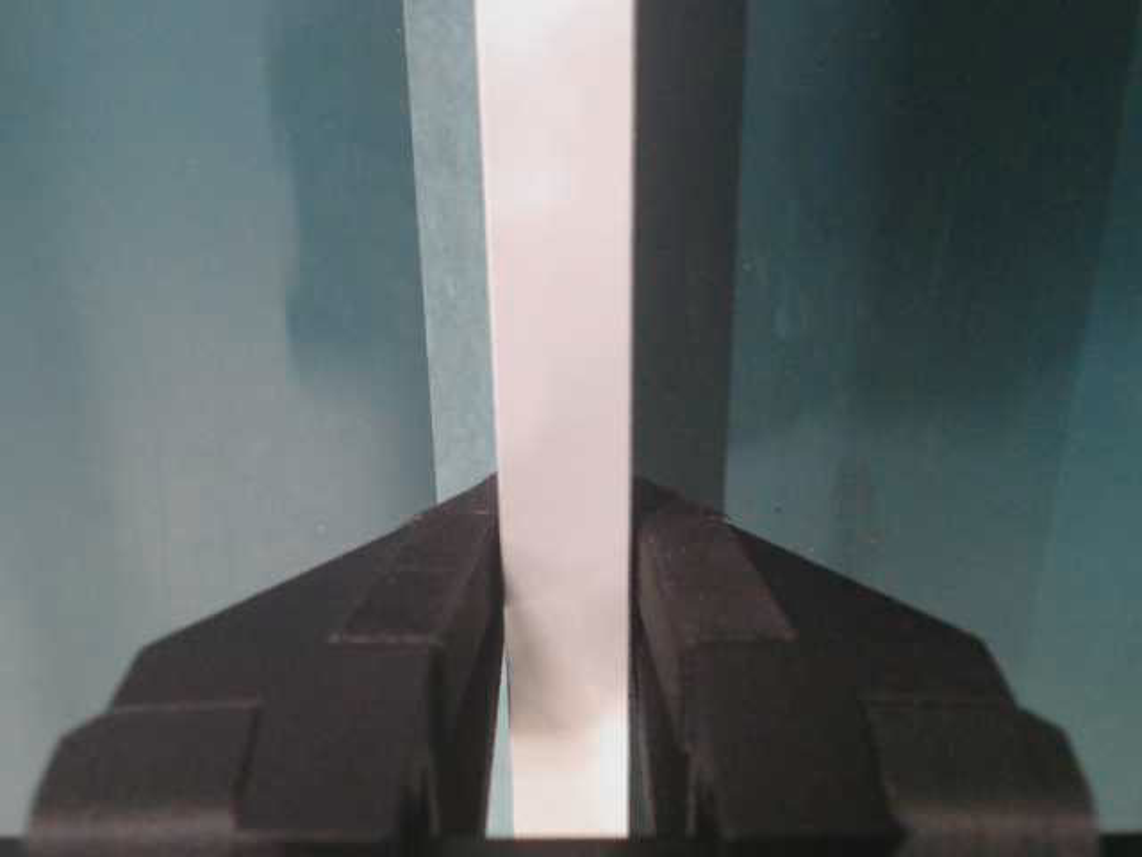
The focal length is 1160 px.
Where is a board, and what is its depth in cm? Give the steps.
Position in the image: (557, 357)
Opposite edges: (495, 418), (630, 418)
Apparent size = 630 - 495 = 135 px
Actual size ≈ 1.4 cm
Distance from the camera = focal length × actual size / apparent size = 1160 × 1.4 / 135 = 12.0 cm
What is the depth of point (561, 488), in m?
0.127
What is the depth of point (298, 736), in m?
0.078
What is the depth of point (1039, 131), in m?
0.160
